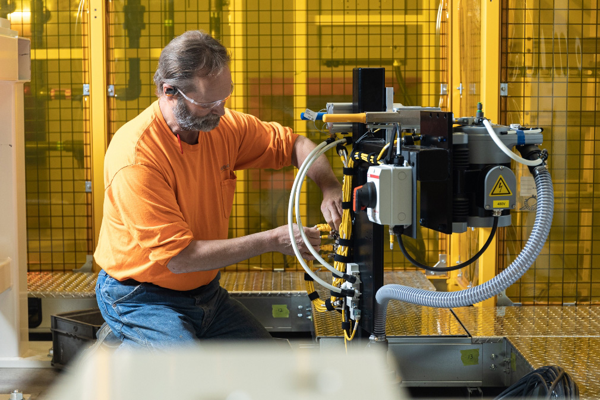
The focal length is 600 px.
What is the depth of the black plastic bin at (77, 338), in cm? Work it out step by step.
Edges: (63, 312), (63, 367)
True span: about 29.2 cm
Span in the image = 367 - 312 = 55 px
Distance = focal length * true span / span in the image = 600 * 29.2 / 55 = 318.5 cm
